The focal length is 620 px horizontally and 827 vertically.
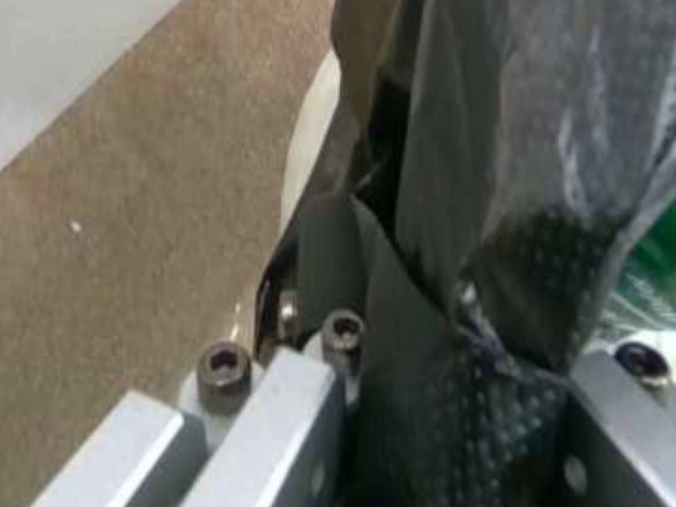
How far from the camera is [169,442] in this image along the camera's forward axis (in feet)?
0.263

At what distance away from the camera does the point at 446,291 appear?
0.081m

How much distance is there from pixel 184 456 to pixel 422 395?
0.032 meters

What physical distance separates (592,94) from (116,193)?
0.367m

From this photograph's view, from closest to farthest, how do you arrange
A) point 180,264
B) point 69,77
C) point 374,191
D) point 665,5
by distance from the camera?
point 665,5
point 374,191
point 69,77
point 180,264

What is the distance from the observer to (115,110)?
1.319 feet

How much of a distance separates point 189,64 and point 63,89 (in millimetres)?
103

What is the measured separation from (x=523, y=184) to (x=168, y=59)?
1.281ft

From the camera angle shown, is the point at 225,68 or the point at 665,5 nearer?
the point at 665,5

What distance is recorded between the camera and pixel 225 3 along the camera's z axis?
0.450m

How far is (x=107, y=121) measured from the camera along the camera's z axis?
0.398 m

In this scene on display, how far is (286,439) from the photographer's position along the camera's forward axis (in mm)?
79

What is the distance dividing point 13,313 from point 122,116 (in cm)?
11.5

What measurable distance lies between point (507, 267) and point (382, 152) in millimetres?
50

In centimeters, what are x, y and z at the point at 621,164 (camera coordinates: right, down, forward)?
(3.1, -0.8, 6.8)

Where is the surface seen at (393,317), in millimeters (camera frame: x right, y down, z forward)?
(8, 7, 89)

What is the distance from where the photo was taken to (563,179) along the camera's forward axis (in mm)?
71

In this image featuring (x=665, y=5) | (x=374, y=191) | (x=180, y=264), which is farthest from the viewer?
(x=180, y=264)

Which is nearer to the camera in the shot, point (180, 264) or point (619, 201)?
point (619, 201)

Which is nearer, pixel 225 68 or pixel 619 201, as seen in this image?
pixel 619 201

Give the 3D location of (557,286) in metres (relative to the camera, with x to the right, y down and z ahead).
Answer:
(0.026, 0.003, 0.073)

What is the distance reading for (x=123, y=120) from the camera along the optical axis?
40.4 cm

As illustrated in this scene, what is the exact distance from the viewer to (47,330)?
363mm
